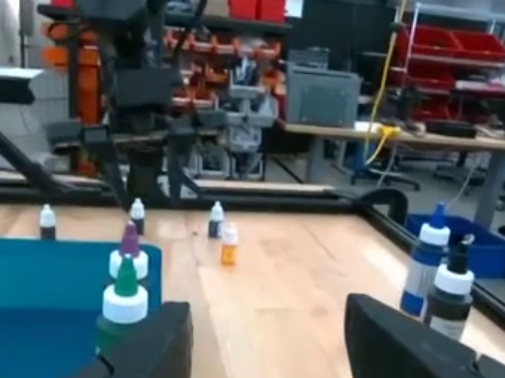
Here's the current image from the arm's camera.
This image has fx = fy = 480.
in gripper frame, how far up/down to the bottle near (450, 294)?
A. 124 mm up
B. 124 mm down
B

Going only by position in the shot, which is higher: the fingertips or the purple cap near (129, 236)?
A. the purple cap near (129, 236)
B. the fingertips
A

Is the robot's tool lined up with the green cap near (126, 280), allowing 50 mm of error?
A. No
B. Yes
A

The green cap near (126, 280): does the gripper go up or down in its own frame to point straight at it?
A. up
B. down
B

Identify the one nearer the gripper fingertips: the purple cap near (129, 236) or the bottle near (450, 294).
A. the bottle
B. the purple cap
B

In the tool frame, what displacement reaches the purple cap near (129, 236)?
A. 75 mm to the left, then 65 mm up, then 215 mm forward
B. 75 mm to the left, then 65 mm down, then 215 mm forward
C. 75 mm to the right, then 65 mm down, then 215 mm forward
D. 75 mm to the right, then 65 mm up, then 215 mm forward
B

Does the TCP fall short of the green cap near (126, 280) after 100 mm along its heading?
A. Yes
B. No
A

